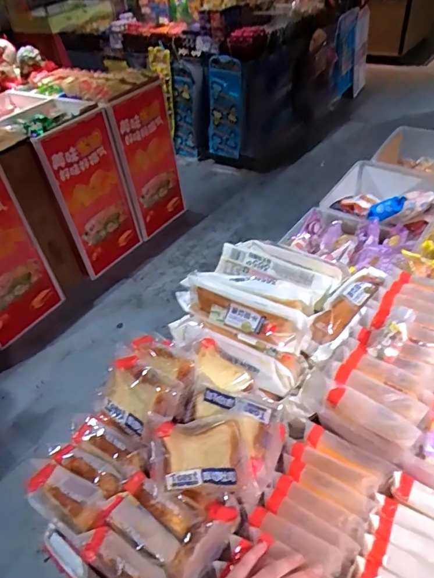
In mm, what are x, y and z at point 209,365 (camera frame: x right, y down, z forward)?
(-12, 120, 648)

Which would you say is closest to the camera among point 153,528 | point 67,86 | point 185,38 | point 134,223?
point 153,528

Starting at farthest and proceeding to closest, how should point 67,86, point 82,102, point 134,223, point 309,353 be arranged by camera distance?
point 134,223
point 67,86
point 82,102
point 309,353

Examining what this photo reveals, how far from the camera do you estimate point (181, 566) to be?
0.495m

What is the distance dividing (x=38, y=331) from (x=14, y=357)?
0.474ft

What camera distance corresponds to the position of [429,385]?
1.846 feet

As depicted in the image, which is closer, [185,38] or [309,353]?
[309,353]

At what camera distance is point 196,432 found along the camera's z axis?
54.2 cm

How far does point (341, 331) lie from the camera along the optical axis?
0.654m

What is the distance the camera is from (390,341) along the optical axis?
0.587 metres

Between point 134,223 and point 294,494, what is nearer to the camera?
point 294,494

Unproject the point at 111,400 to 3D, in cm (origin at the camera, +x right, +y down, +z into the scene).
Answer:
(-15.7, 16.8, 62.0)

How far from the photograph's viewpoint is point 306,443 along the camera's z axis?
0.593 metres

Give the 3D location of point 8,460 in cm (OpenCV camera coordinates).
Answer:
(-81.3, 66.8, 161.1)

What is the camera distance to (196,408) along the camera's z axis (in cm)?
58.5

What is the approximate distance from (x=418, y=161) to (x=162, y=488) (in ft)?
4.213

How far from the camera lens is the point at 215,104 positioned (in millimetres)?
2485

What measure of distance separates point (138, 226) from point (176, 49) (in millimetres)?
1162

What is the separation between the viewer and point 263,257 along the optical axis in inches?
31.03

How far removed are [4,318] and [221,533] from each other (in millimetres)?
1435

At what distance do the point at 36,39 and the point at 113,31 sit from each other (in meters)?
0.444

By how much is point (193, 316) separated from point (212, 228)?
1512mm

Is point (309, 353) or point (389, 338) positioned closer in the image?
point (389, 338)
